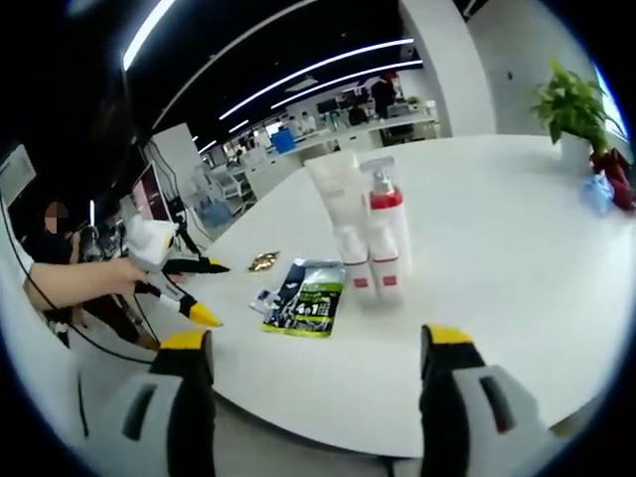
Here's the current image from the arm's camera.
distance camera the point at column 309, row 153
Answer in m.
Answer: 3.27 m
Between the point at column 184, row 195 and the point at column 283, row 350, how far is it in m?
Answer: 4.63 m
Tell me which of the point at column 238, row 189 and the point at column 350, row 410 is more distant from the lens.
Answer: the point at column 238, row 189
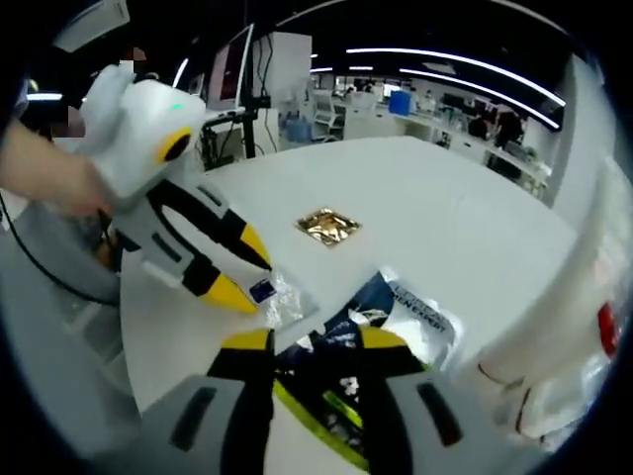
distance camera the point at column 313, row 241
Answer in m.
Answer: 0.24 m
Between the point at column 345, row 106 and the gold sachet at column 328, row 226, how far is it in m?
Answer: 2.97 m
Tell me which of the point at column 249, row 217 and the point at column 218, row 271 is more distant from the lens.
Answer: the point at column 249, row 217
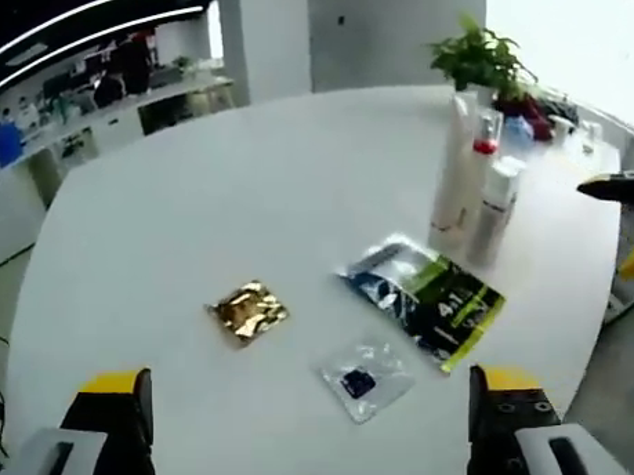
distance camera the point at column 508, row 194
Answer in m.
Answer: 0.25 m
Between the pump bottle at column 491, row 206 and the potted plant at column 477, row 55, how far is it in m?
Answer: 0.83 m
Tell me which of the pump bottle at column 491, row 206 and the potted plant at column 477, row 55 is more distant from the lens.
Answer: the potted plant
